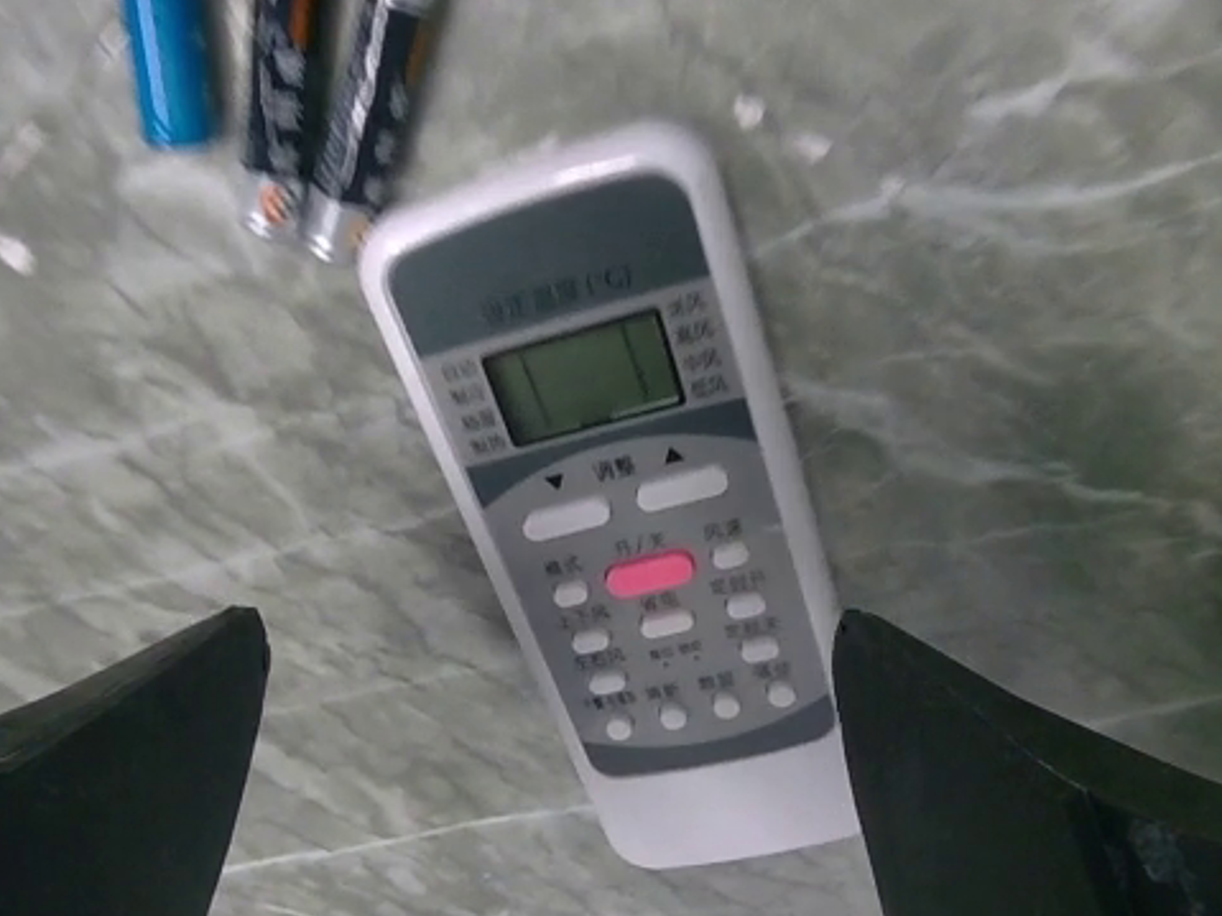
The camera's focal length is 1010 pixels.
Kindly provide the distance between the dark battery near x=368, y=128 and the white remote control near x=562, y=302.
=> 3.7 centimetres.
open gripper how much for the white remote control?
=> 5.3 centimetres.
